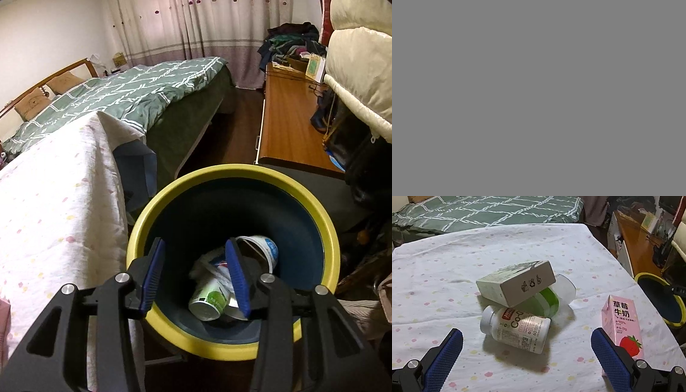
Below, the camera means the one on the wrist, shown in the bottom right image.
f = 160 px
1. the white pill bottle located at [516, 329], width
The white pill bottle located at [516, 329]: about 45 mm.
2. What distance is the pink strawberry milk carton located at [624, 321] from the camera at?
Roughly 191 mm from the viewpoint.
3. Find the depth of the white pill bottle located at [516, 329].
That's 179 mm.
